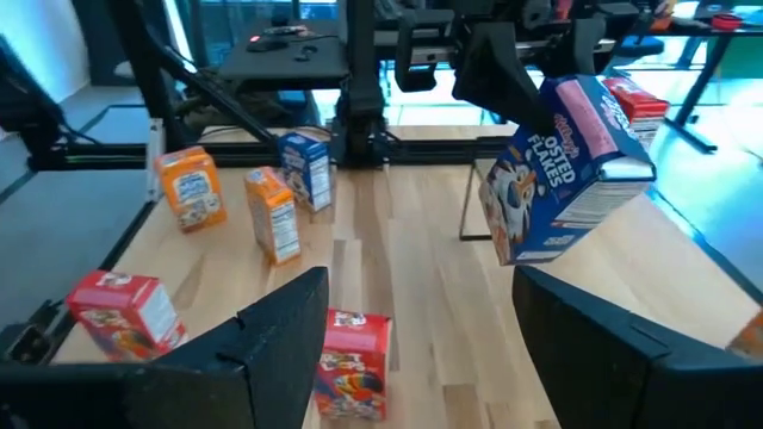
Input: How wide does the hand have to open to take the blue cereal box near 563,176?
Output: 3.2 inches
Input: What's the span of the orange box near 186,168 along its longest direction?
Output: 5.1 inches
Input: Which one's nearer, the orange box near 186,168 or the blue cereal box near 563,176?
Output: The blue cereal box
